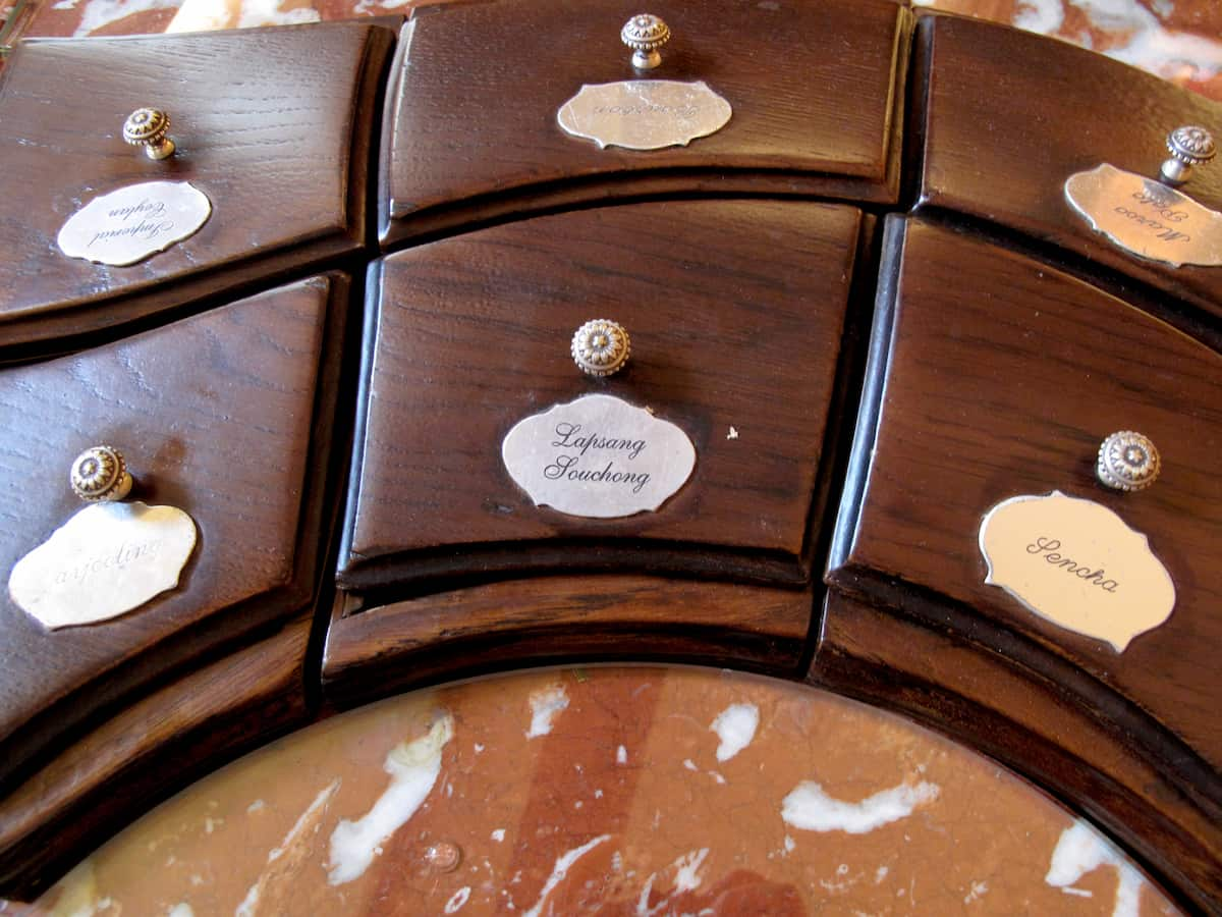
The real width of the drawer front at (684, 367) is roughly 0.140 m.
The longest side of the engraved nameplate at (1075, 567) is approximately 0.054 m.
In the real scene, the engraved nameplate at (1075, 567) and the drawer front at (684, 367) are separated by 0.116 m, point to point.
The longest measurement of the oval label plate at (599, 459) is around 0.052 m.
